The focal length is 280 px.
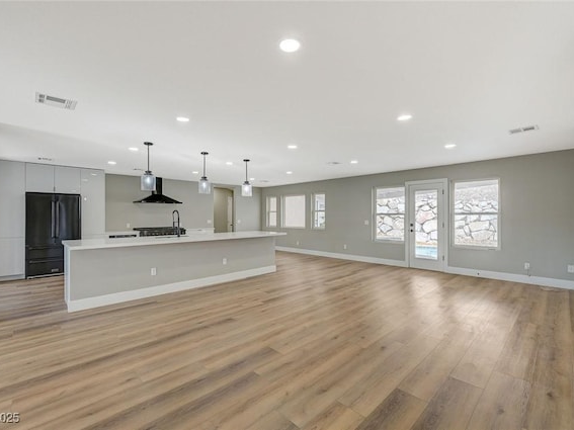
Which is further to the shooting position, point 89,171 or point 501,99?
point 89,171

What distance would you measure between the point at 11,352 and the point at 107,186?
227 inches

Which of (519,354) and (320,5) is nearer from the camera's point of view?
(320,5)

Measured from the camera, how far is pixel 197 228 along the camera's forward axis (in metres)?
9.24

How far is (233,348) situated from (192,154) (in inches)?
147

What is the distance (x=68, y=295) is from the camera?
3867 millimetres

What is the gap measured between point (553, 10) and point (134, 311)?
16.3 feet

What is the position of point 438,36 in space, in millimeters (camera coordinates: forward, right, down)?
(1822, 999, -1172)

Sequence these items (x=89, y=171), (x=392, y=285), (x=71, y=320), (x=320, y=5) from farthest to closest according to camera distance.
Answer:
(x=89, y=171), (x=392, y=285), (x=71, y=320), (x=320, y=5)

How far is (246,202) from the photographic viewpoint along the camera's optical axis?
10.8 meters

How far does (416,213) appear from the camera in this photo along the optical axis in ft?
22.6

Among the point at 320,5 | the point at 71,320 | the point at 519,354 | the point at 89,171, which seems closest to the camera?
the point at 320,5

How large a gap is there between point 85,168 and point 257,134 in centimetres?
505

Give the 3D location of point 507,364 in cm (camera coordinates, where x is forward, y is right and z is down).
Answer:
(247, 197, 134)

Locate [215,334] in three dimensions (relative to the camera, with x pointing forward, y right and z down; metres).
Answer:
(3.07, -0.80, 1.33)

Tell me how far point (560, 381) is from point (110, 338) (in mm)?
4160

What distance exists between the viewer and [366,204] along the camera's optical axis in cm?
792

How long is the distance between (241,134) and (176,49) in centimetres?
204

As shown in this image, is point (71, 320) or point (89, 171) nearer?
point (71, 320)

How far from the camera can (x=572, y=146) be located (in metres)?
4.75

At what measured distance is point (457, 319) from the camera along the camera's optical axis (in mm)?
3523

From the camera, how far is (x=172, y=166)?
6527 mm

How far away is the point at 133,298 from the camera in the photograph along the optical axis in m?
4.35
